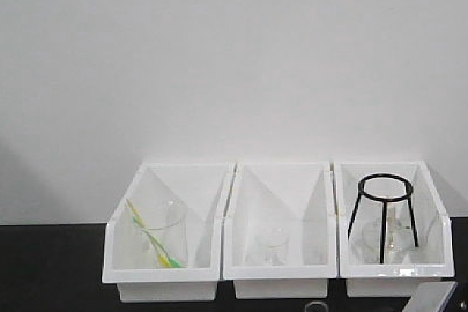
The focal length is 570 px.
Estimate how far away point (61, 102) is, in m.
0.906
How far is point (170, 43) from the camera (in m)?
0.864
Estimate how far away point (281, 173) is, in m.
0.947
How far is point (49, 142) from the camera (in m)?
0.931
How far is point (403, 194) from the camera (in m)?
0.957
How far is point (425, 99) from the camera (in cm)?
90.8
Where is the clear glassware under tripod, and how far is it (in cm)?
(364, 242), 92.0 cm
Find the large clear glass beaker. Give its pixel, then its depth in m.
(163, 222), 0.957 m
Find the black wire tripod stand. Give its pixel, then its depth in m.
(386, 188), 0.957 m
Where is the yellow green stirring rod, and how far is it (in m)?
(166, 259), 0.862 m
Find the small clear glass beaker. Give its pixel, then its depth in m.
(275, 240), 0.917 m
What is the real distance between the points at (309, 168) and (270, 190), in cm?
7.5
